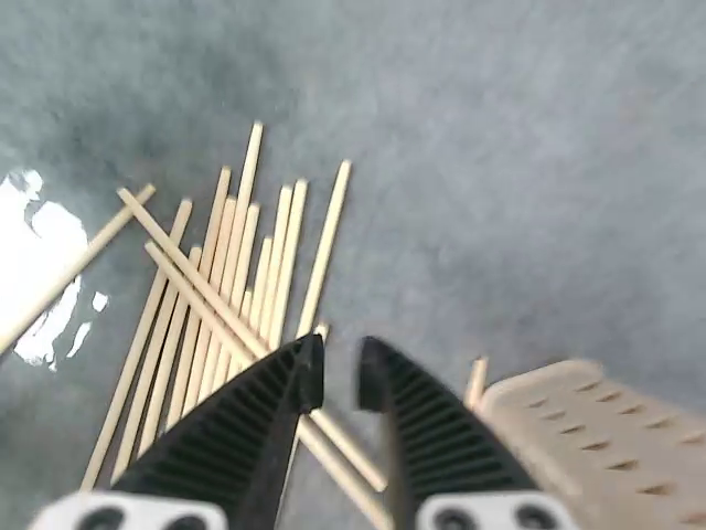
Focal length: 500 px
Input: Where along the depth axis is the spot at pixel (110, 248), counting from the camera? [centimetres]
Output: 24.2 cm from the camera.
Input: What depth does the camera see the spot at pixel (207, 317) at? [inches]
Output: Somewhere near 9.5 in.
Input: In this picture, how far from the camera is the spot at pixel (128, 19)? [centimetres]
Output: It's about 23.9 cm away.
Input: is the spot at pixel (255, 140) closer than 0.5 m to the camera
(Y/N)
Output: Y
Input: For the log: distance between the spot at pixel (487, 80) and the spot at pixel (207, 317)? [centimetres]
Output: Best guess: 18.5 cm.
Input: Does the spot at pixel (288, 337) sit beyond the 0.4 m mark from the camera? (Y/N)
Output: N
